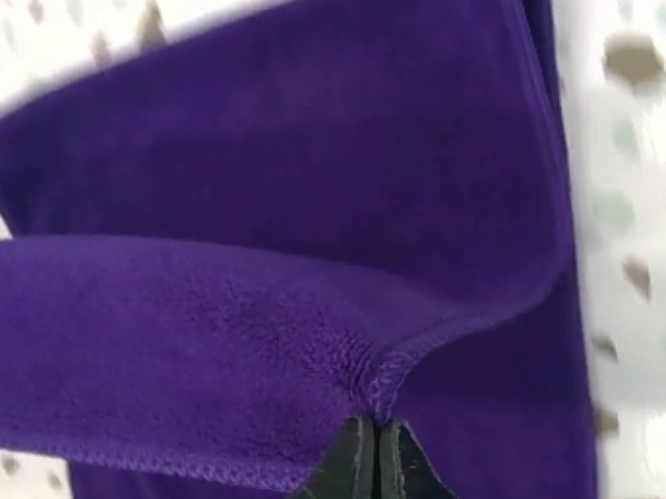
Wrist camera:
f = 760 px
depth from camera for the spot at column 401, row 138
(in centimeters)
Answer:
30.0 centimeters
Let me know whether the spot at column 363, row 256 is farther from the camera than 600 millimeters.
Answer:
Nope
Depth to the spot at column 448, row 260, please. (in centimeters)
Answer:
29.1 centimeters
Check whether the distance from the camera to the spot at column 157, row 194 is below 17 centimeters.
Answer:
Nope
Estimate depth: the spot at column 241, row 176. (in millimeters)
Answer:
340 millimeters
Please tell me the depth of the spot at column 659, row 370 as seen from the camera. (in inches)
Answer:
10.3 inches
